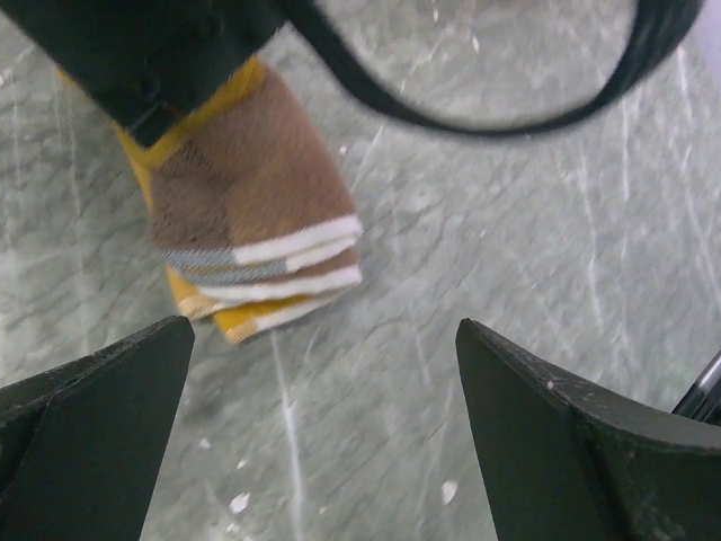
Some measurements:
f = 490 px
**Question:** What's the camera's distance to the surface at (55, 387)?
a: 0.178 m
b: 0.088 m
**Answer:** b

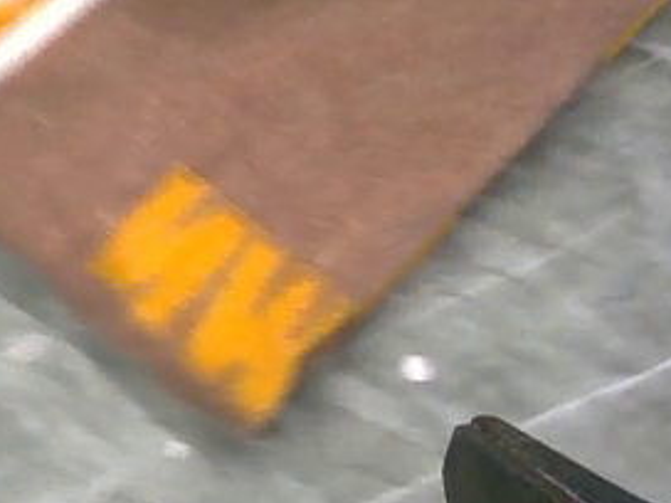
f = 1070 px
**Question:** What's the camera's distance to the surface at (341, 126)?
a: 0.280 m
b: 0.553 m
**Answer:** a

